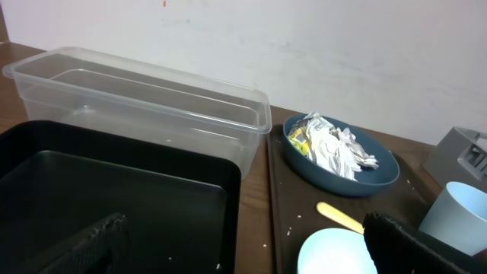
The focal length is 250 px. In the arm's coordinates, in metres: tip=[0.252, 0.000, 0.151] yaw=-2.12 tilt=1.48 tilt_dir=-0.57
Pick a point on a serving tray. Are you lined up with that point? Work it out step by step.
Serving tray: pixel (293, 221)
Spot straight below the gripper: below the image
Gap right in the image ≈ 0.106 m
Gap up in the image ≈ 0.152 m
Image right, in the arm's axes = (cos(yaw), sin(yaw)) = (cos(-2.12), sin(-2.12)) = (-0.522, -0.853)
Image up, in the arm's axes = (-sin(yaw), cos(yaw)) = (0.853, -0.522)
Move = gap right × image right + gap up × image up = 0.106 × (-0.522, -0.853) + 0.152 × (0.853, -0.522) = (0.074, -0.170) m
Target = tip + move = (0.252, 0.000) + (0.074, -0.170) = (0.326, -0.170) m
Distance to move = √(0.074² + (-0.170)²) = 0.185 m
Lined up (within 0.02 m)? 0.185 ≥ 0.02, so no
